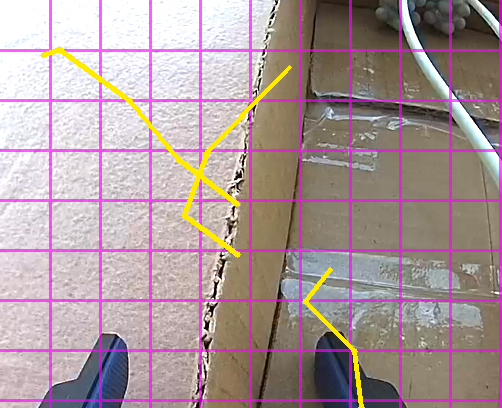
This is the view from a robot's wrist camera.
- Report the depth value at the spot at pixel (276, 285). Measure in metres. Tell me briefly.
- Roughly 0.133m.
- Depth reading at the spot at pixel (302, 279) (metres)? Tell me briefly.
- Around 0.141m.
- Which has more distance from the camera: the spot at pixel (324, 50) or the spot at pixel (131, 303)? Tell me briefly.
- It's the spot at pixel (324, 50).
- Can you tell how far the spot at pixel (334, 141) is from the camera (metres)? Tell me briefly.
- It's about 0.172m away.
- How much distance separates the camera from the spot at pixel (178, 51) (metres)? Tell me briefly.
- It's 0.208m away.
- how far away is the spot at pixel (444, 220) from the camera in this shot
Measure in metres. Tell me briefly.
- 0.152m, roughly.
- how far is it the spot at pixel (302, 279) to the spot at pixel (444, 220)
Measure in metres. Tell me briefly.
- roughly 0.058m
